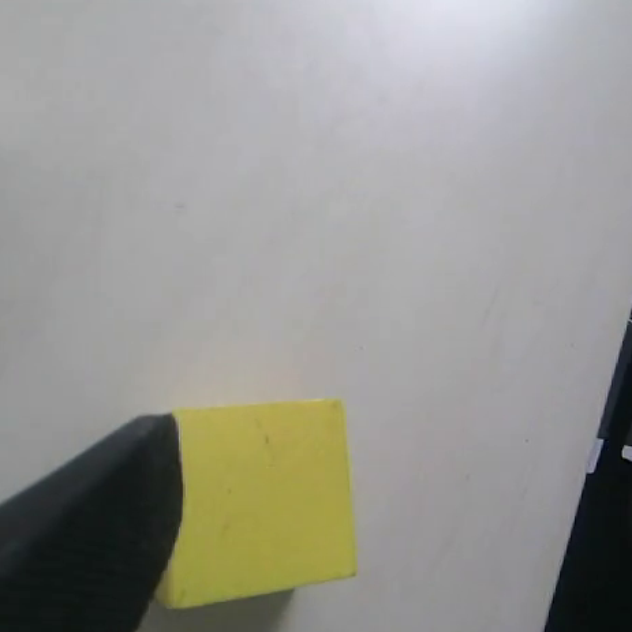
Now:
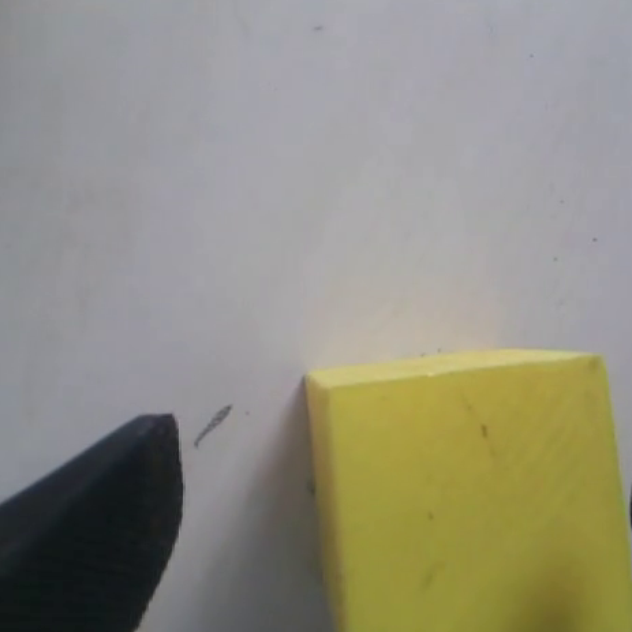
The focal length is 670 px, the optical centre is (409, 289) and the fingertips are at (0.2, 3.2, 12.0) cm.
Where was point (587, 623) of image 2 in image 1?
[324, 560]
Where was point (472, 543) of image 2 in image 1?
[255, 508]
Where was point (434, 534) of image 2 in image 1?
[231, 502]
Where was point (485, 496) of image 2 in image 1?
[265, 479]
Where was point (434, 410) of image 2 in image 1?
[237, 426]
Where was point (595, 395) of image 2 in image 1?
[335, 422]
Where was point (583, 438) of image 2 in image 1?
[327, 447]
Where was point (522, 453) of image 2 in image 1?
[289, 454]
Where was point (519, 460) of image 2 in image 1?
[287, 458]
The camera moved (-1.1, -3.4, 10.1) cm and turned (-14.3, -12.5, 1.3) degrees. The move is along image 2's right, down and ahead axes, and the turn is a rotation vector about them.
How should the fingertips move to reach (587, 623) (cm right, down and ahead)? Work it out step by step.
In image 1: (324, 560)
Lens distortion: small
With the camera's turn undone = (324, 560) rotated by (14.3, 12.5, -1.3) degrees = (476, 379)
Disparity in y = 379 − 623 = -244 px
Pixels from centre = 379 − 289 = 90 px
Depth = (focal length × move down − pixels from centre × move ahead) ÷ disparity = (670 × (-3.4) − 90 × 10.1) ÷ (-244) = (-2278 − 909) ÷ (-244) = -3187 ÷ (-244) = 13.1 cm
Right of the camera ≈ 3.4 cm
Down from the camera ≈ 6.4 cm
From the fingertips = (right, down, depth) − fingertips = (3.4, 6.4, 13.1) − (0.2, 3.2, 12.0) = (3.2, 3.2, 1.1) cm
Is that point where the fingertips would close? no
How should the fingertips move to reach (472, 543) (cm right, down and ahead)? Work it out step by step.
In image 1: (255, 508)
Lens distortion: small
With the camera's turn undone = (255, 508) rotated by (14.3, 12.5, -1.3) degrees = (411, 331)
Disparity in y = 331 − 543 = -212 px
Pixels from centre = 331 − 289 = 42 px
Depth = (focal length × move down − pixels from centre × move ahead) ÷ disparity = (670 × (-3.4) − 42 × 10.1) ÷ (-212) = (-2278 − 424.2) ÷ (-212) = -2702.2 ÷ (-212) = 12.7 cm
Right of the camera = (x − centre x) × depth ÷ focal length = (472 − 409) × 12.7 ÷ 670 = 1.2 cm
Down from the camera = (y − centre y) × depth ÷ focal length = (543 − 289) × 12.7 ÷ 670 = 4.8 cm
From the fingertips = (right, down, depth) − fingertips = (1.2, 4.8, 12.7) − (0.2, 3.2, 12.0) = (1.0, 1.6, 0.7) cm
Is that point where the fingertips would close? maybe
